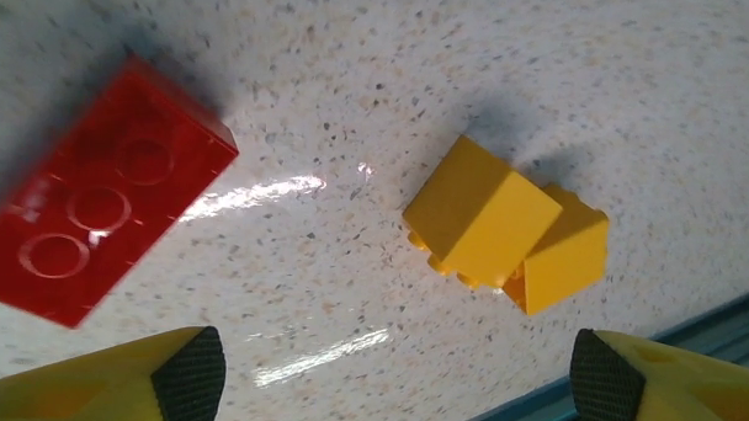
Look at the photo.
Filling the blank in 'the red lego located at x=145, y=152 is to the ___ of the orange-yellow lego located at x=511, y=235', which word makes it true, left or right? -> left
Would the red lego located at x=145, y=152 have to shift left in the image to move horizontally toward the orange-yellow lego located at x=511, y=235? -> no
